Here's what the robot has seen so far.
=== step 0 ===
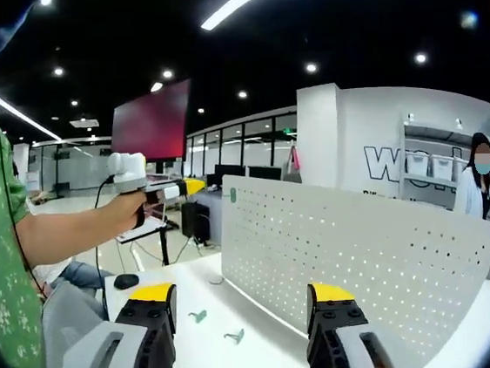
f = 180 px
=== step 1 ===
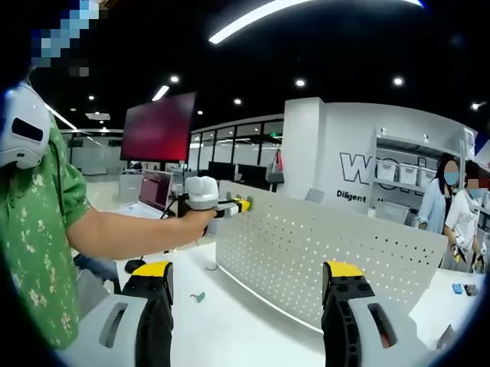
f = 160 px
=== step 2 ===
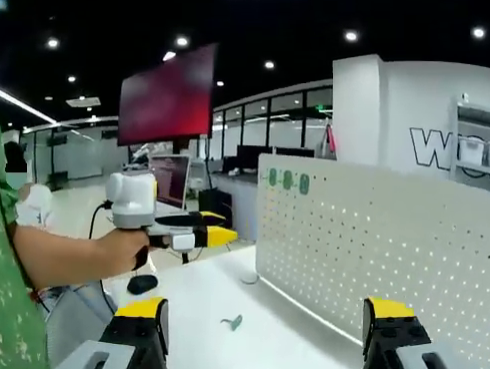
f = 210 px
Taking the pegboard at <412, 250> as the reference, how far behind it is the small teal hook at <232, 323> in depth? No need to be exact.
15 centimeters

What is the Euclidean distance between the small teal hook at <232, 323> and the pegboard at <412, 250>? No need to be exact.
39 centimeters

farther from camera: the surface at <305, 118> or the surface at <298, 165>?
The surface at <305, 118>

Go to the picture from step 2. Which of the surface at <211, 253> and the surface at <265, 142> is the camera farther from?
The surface at <265, 142>

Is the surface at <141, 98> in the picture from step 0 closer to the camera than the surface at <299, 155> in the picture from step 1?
Yes

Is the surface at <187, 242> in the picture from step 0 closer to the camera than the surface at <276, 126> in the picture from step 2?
Yes

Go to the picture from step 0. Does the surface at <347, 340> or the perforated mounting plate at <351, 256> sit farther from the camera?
The perforated mounting plate at <351, 256>

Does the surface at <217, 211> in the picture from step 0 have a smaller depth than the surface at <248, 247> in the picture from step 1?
No

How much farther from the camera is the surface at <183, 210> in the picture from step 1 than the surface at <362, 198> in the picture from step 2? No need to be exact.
6 centimeters

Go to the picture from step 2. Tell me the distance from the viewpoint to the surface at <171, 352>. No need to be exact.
31 centimeters

